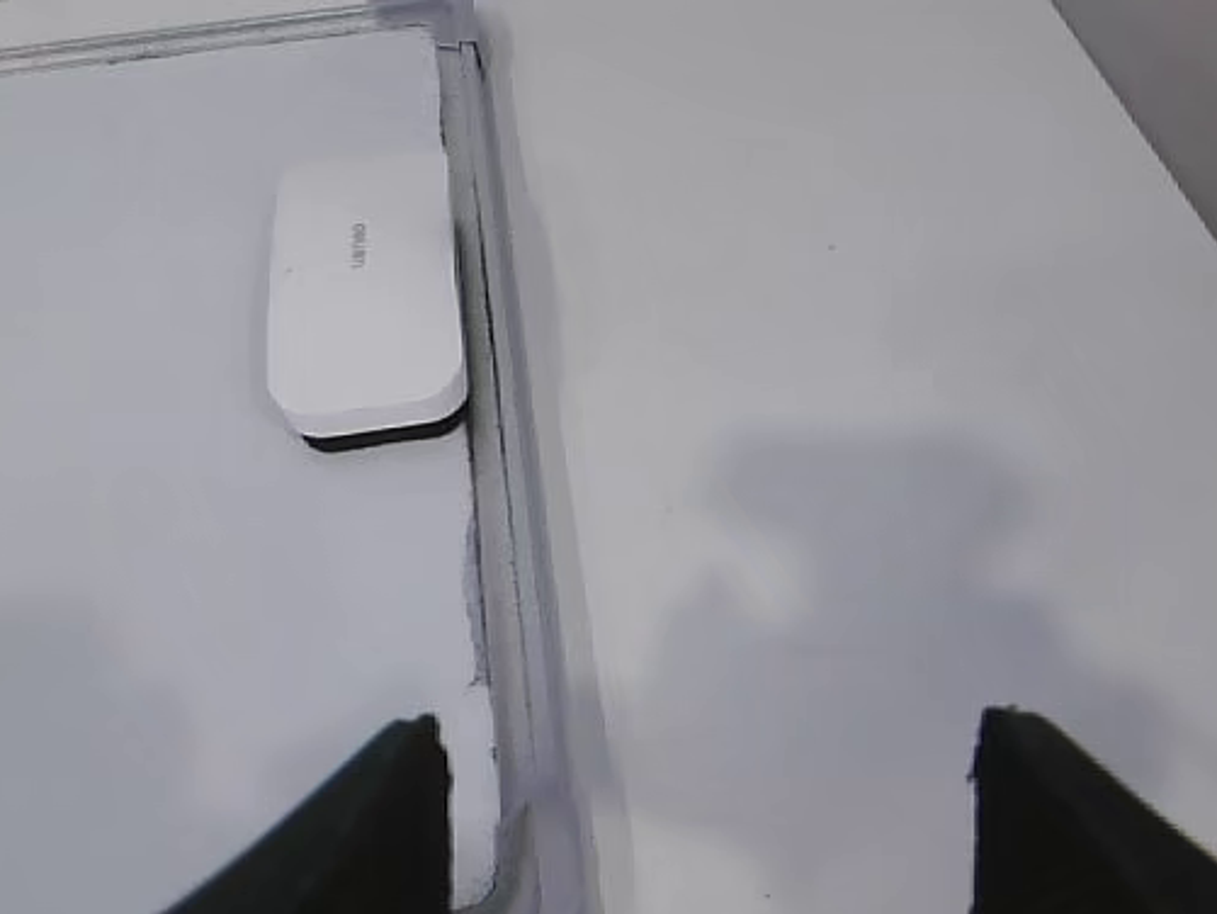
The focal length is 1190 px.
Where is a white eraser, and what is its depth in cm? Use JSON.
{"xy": [363, 268], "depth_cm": 40.3}
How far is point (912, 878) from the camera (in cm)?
31.6
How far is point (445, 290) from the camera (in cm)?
39.7
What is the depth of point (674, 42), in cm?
55.1
